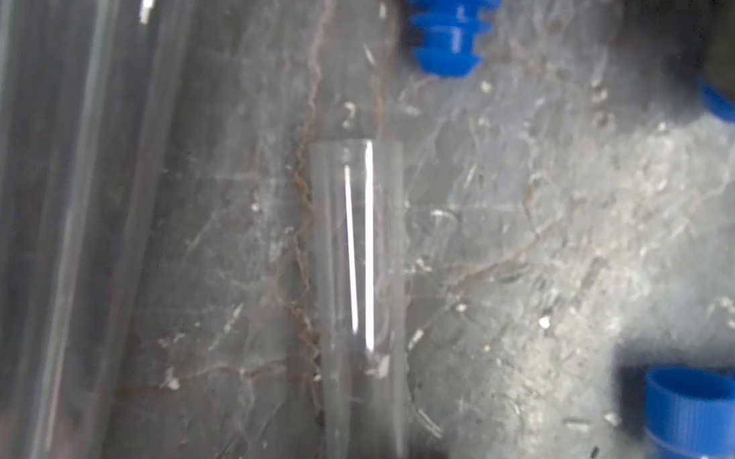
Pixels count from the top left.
<question>distance camera the surface at <6, 360></question>
<answer>Approximately 95 mm.</answer>
<question>Camera distance of the surface at <439, 123>?</question>
<answer>Approximately 86 mm.</answer>
<question>I need to know: is the surface at <273, 357> over 170 mm from the camera? Write 1 for yes and 0 for no.</question>
<answer>0</answer>
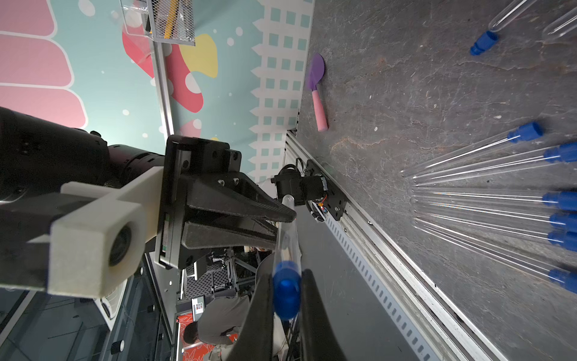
<question>distance camera the surface at <107, 198></question>
<answer>Approximately 101 mm.</answer>
<question>Camera distance of the surface at <453, 300>?</question>
<answer>Approximately 275 mm.</answer>
<question>I need to know: is the surface at <450, 228> over 100 mm from the camera? Write 1 for yes and 0 for no.</question>
<answer>1</answer>
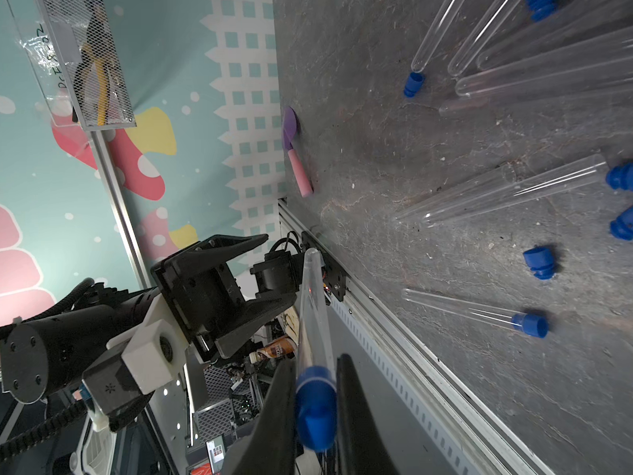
<question>distance camera the surface at <403, 290></question>
<answer>Approximately 365 mm.</answer>
<question>Camera distance of the surface at <554, 379>?</question>
<answer>Approximately 220 mm.</answer>
<question>I need to know: is the surface at <547, 327> over 100 mm from the camera? Write 1 for yes and 0 for no.</question>
<answer>1</answer>
